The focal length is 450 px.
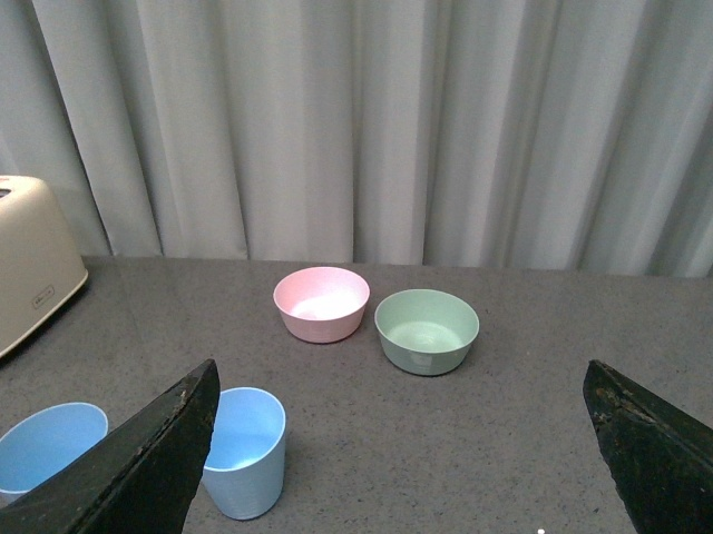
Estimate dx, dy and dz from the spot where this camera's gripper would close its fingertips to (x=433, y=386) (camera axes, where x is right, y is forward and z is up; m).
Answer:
(0.075, 0.380, -0.101)

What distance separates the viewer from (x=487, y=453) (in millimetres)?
408

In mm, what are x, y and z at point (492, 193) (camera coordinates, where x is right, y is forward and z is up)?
(203, 663, 119)

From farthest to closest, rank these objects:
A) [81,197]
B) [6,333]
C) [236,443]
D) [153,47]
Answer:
[81,197] > [153,47] > [6,333] > [236,443]

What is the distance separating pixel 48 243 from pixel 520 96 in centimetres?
65.3

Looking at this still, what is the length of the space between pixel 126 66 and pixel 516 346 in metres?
0.627

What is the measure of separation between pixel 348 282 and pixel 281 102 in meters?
0.258

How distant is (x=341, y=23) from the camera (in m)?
0.549

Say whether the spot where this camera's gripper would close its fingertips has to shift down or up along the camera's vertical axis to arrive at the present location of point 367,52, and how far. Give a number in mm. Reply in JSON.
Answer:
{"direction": "up", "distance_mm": 313}

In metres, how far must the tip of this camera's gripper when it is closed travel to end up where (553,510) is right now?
0.347

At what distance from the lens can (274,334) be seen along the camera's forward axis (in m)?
0.559

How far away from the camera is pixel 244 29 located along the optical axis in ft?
1.839

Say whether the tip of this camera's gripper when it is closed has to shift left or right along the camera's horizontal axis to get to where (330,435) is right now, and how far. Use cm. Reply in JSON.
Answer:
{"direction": "left", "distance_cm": 3.4}

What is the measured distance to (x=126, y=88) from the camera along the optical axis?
0.610 metres

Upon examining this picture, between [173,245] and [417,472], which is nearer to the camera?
[417,472]

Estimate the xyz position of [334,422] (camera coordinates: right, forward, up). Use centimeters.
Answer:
(-2.2, 44.1, -14.9)

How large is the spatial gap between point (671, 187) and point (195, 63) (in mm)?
669

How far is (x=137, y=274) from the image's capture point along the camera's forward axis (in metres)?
0.686

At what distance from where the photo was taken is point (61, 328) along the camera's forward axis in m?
0.572

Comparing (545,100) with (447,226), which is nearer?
(545,100)

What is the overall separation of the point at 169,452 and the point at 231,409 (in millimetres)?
319

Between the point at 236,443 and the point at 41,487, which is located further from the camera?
the point at 236,443

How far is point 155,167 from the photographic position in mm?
663

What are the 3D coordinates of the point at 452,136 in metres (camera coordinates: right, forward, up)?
(0.139, 0.644, 0.198)

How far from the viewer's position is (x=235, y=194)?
68.1cm

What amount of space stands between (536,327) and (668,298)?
8.94 inches

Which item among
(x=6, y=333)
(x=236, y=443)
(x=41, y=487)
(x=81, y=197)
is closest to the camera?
(x=41, y=487)
